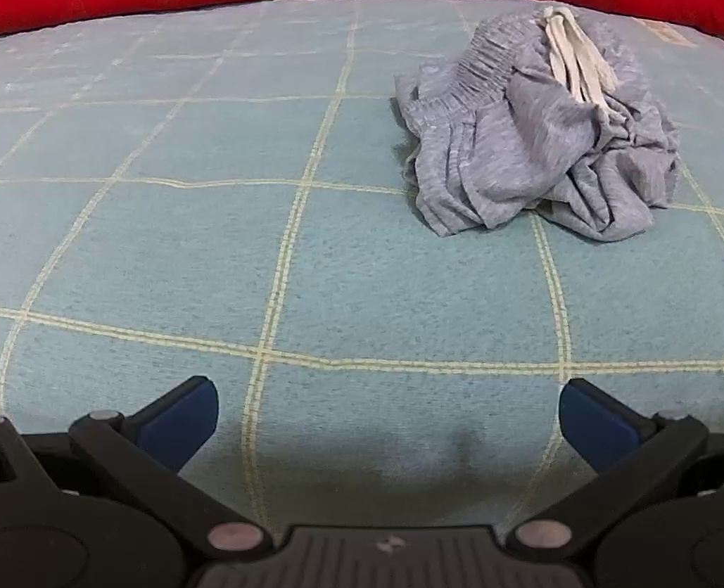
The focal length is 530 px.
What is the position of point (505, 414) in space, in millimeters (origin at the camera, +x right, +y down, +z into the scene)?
(71, 62, 253)

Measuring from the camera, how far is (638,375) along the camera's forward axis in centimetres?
26.4

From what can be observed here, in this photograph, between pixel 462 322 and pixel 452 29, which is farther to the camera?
pixel 452 29

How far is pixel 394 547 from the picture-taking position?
6.5 cm

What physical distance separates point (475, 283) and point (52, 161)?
39.0 cm

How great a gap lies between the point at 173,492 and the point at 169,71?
612 millimetres

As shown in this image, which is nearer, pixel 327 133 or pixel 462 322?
pixel 462 322

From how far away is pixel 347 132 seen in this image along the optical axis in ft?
1.424

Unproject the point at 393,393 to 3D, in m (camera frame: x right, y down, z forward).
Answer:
(0.016, 0.050, 0.262)

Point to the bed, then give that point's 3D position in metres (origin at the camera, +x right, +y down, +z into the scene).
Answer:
(115,221), at (-0.180, -0.050, 0.348)

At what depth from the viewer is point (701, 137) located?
45.9 cm

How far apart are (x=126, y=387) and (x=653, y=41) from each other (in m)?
0.909

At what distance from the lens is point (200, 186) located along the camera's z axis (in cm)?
37.9

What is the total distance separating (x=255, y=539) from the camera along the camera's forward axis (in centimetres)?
6.7

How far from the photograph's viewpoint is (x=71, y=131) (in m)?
0.457

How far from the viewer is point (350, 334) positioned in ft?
0.934

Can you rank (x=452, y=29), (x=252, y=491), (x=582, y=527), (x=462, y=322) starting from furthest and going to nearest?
(x=452, y=29)
(x=462, y=322)
(x=252, y=491)
(x=582, y=527)

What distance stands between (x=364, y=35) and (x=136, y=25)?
0.425 m
